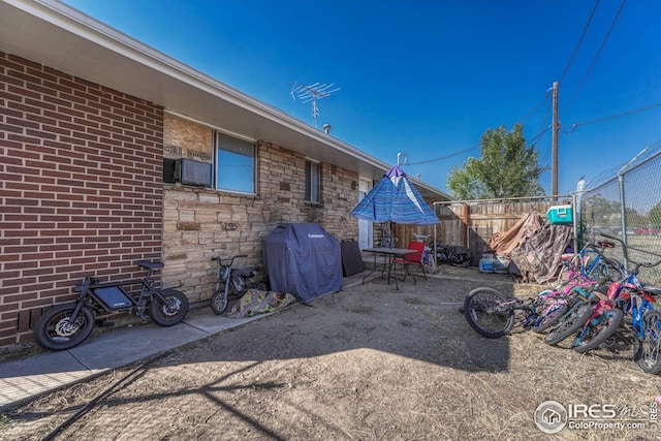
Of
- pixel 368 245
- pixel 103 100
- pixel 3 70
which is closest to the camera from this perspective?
pixel 3 70

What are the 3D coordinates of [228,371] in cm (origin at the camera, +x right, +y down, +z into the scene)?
(-96, 142, 255)

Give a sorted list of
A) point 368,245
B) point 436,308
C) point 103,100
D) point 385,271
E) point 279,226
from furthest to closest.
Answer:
point 368,245 → point 385,271 → point 279,226 → point 436,308 → point 103,100

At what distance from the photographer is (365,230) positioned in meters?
9.55

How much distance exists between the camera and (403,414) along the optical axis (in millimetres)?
1951

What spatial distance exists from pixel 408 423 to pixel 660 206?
3.79 metres

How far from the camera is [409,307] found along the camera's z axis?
15.2 feet

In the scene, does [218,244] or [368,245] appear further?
[368,245]

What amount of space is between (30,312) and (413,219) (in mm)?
6396

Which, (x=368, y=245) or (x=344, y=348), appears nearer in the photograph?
(x=344, y=348)

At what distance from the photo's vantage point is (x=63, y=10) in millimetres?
2369

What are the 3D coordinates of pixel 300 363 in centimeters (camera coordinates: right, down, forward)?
(-31, 143, 272)

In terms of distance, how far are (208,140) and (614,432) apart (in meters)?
5.80

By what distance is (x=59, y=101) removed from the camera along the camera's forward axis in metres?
3.19

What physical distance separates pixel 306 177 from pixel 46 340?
5440 mm

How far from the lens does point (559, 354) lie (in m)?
2.82

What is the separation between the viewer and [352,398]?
2146mm

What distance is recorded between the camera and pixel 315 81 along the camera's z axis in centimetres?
838

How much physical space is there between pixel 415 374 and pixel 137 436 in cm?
215

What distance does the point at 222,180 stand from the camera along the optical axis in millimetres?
5027

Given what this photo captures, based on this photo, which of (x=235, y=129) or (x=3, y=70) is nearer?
(x=3, y=70)

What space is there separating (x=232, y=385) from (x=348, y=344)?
1353 mm

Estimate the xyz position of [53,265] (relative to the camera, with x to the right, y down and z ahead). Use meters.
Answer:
(-3.18, 0.52, 3.11)
